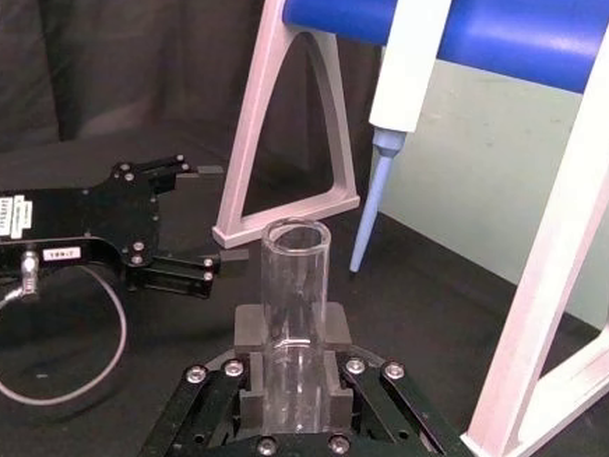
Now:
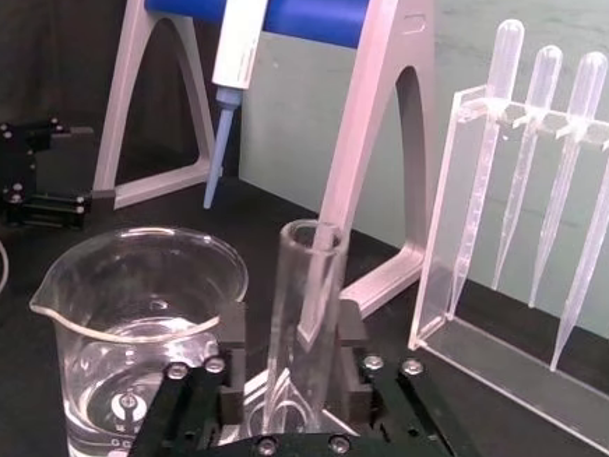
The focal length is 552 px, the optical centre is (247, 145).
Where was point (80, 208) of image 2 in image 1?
[208, 275]
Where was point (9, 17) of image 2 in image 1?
[135, 22]
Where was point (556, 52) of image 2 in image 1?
out of view
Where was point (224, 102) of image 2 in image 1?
[383, 147]
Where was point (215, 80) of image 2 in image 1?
[374, 120]
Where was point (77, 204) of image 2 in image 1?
[205, 269]
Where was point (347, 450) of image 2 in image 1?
on the gripper
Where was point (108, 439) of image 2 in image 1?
out of view
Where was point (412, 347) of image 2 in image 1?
out of view
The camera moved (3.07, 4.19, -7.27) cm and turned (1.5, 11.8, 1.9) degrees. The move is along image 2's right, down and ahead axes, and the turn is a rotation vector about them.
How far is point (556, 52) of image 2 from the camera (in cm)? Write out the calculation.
Same point in image 1: out of view, so can't triangulate
Depth by eye ≈ 30.3 cm
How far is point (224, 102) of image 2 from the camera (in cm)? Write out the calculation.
Same point in image 1: (383, 147)
Lens distortion: small
With the camera's turn undone = (383, 147) rotated by (-1.5, -11.8, -1.9) degrees = (267, 159)
Parallax in y = 159 - 102 = 57 px
Pixels from centre = 159 - 145 = 14 px
Depth = (focal length · move down - pixels from centre · move ahead) / parallax = (552 · 4.19 - 14 · (-7.27)) / 57 = (2312.88 - (-101.78)) / 57 = 2414.66 / 57 = 42.4 cm
